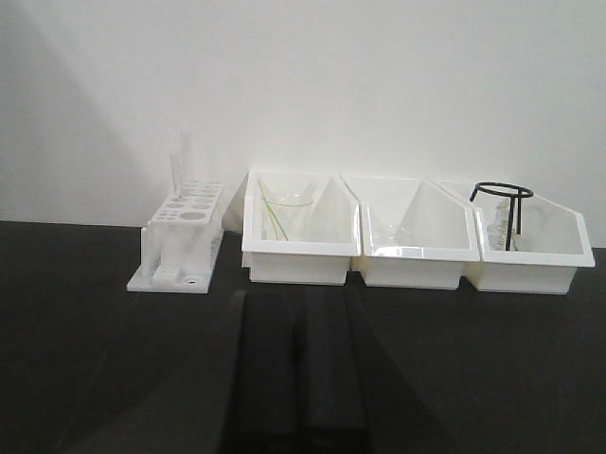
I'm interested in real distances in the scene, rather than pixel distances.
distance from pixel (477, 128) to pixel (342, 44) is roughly 27 cm
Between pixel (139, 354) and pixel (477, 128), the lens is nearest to pixel (139, 354).
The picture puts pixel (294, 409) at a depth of 8 cm.
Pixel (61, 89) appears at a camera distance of 74 cm.
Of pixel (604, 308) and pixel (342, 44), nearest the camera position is pixel (604, 308).
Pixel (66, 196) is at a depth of 79 cm.
